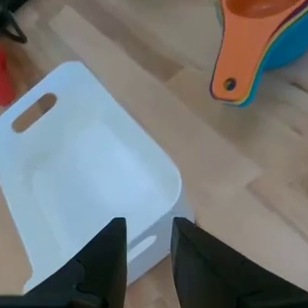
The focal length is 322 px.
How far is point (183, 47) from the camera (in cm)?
36.0
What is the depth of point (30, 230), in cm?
30.0
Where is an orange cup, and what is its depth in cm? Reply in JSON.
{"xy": [258, 27], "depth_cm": 25.0}
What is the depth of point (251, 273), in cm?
6.7
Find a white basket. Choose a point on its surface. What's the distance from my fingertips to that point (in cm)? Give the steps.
Where the fingertips would meet: at (147, 232), depth ≈ 10.9 cm
White basket: at (84, 155), depth ≈ 34.7 cm
Forward = object depth - fingertip depth = 34.7 - 10.9 = 23.8 cm
Right of the fingertips ≈ -4.5 cm
Down from the fingertips ≈ -4.2 cm
Distance = √(forward² + right² + down²) = √(23.8² + (-4.5)² + (-4.2)²) = 24.6 cm
